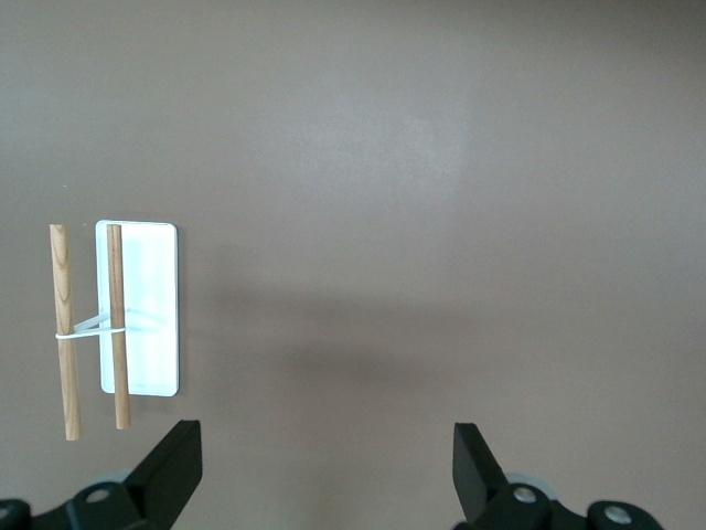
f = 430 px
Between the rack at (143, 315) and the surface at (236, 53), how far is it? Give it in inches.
About 14.2 in, straight-line.
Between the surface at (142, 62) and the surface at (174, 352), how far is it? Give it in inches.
About 14.8 in, straight-line.
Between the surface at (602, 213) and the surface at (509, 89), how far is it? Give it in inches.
About 7.8 in, straight-line.
